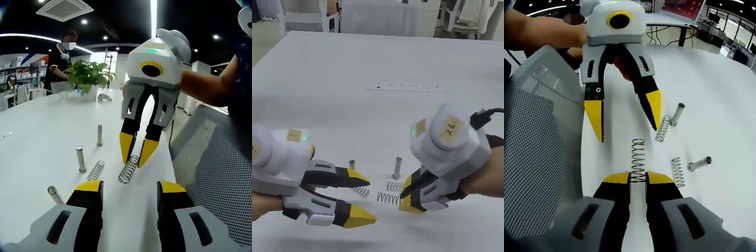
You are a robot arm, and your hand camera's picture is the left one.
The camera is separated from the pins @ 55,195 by 9.3 centimeters.
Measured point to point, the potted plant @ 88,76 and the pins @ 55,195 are 76.2 centimeters apart.
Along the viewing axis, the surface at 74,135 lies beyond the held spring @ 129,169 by 17.6 centimeters.
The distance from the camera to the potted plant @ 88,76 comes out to 69.9 centimeters.
